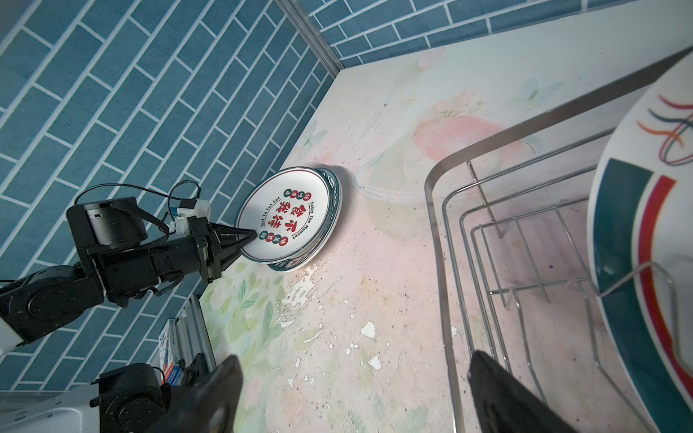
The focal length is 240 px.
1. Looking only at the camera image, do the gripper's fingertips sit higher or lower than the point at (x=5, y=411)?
higher
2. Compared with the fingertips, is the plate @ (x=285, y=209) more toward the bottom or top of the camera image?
top
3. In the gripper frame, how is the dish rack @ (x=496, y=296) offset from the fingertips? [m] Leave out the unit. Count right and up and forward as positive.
+0.143, -0.076, +0.120
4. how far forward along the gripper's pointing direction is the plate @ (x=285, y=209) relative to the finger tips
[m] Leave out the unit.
0.374
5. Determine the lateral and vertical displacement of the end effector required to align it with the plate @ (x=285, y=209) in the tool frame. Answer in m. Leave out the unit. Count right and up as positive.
-0.124, -0.098
